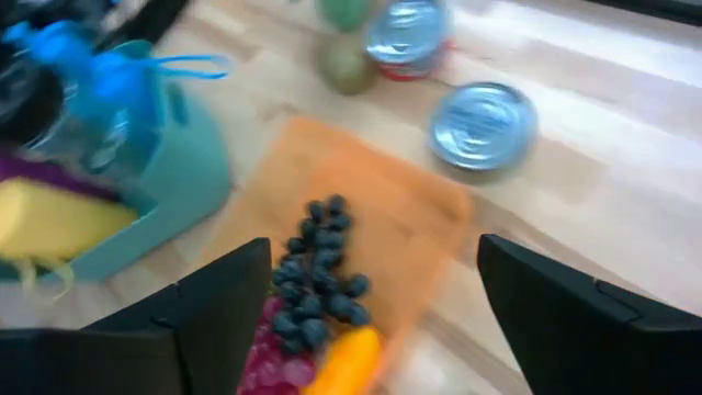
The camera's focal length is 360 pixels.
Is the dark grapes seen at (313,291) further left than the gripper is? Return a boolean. true
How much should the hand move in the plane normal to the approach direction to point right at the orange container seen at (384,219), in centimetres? 2.2 cm to the right, then 8.5 cm down
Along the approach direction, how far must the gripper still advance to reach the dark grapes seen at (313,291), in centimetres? 15.7 cm
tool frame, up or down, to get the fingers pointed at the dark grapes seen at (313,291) down
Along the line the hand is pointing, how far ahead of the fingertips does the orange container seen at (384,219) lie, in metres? 0.213 m
